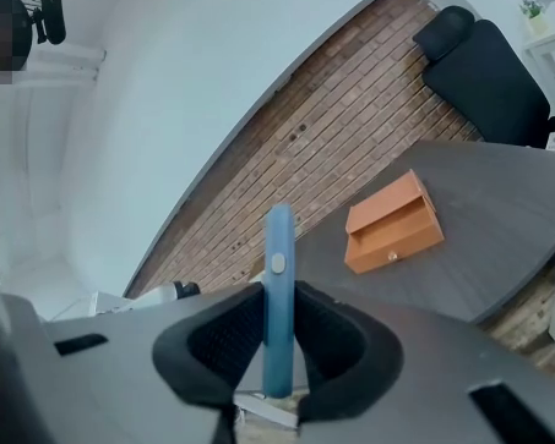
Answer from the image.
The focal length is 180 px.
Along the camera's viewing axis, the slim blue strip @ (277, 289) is 10 centimeters out.
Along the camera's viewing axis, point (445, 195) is 38 centimeters out.
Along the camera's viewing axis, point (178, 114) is 83 centimeters out.
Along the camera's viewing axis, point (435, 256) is 31 centimeters out.
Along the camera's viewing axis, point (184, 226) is 132 centimeters out.
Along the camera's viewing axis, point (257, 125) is 89 centimeters out.
